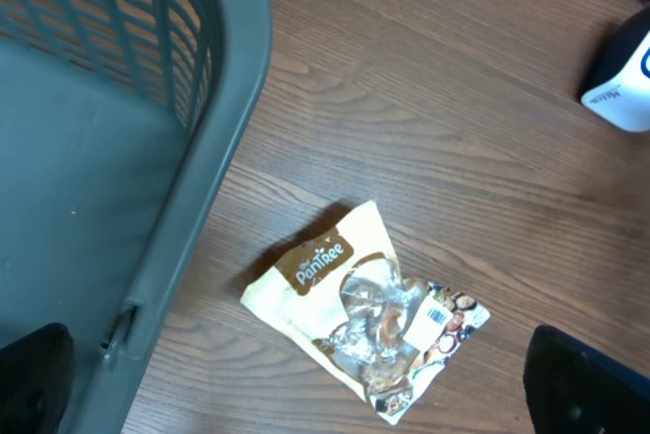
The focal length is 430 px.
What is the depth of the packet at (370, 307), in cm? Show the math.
Real size ≈ 19.7 cm
Endpoints: (300, 245), (442, 370)
Size in pixels = √((442 − 300)² + (370 − 245)²) = 189 px
Depth = focal length × real size ÷ size in pixels = 430 × 19.7 ÷ 189 = 44.8 cm
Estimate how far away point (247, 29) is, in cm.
15.7
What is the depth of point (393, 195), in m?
0.459
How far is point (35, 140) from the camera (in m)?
0.392
